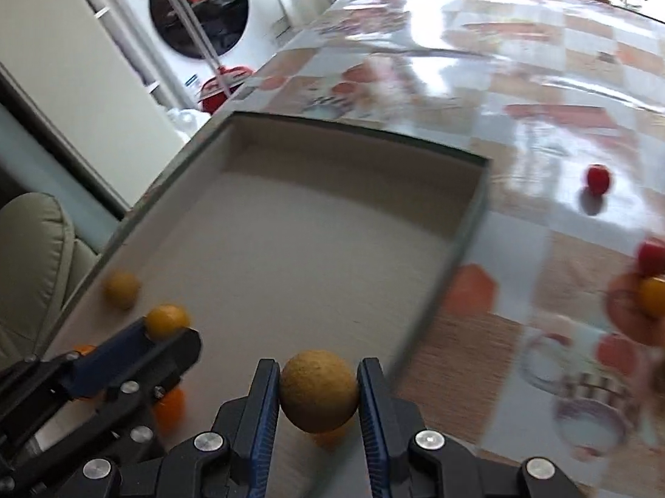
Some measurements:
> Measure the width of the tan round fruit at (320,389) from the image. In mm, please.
26 mm.
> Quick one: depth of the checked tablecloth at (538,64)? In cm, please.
25.6 cm.
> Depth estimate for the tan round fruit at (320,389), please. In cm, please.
10.9 cm.
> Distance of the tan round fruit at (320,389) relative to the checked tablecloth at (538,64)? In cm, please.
34.1 cm.
